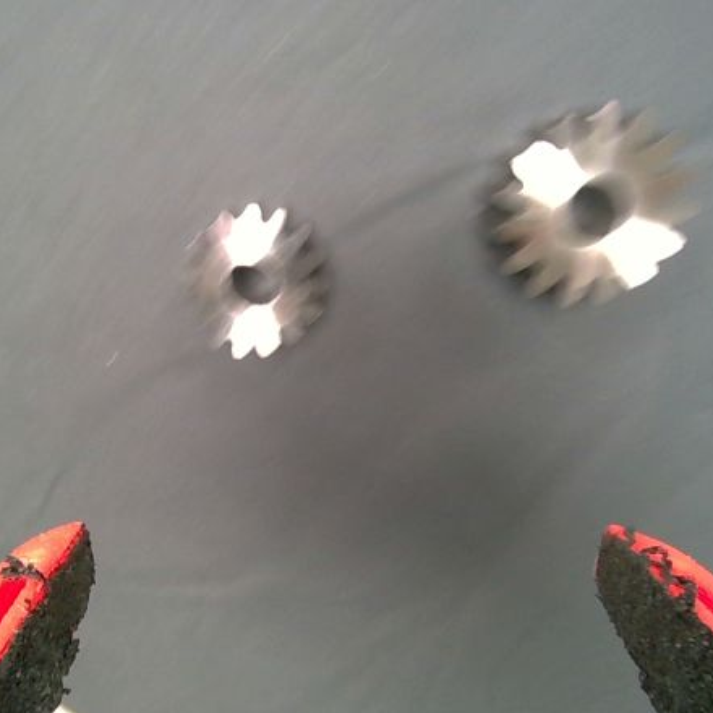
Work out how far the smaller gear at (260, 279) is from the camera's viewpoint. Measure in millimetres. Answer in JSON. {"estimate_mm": 183}
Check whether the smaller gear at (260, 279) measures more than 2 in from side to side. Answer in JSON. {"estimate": false}
